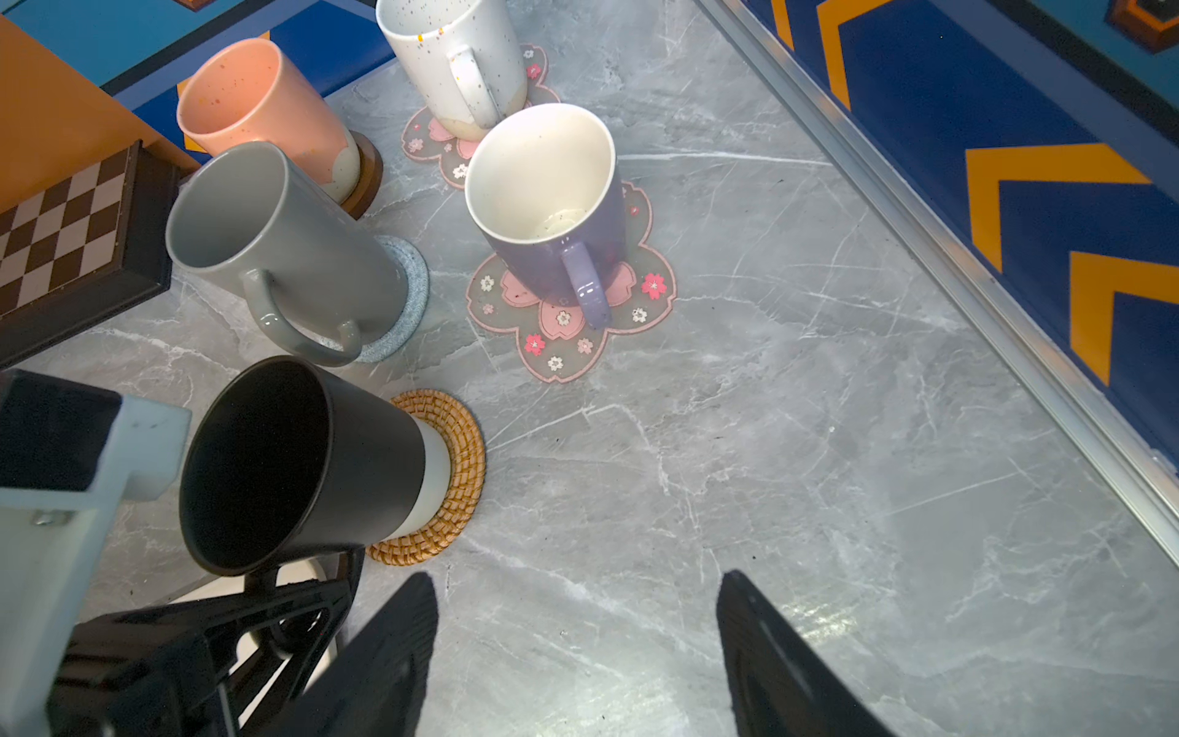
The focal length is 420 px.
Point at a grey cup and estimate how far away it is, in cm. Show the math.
Location: (274, 249)
Opposite edges: (250, 311), (338, 205)
Apparent size = √((338 − 250)² + (311 − 205)²) = 138 px
True size ≈ 8.0 cm
Depth = focal length × true size ÷ apparent size = 420 × 8.0 ÷ 138 = 24.3 cm
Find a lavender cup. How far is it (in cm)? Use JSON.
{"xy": [548, 204], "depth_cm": 30.0}
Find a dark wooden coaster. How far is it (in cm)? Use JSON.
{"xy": [367, 179], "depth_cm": 37.3}
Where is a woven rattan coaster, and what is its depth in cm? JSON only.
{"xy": [467, 457], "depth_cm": 27.4}
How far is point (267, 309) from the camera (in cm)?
22.0
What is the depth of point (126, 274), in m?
0.379
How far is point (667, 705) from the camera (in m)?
0.213
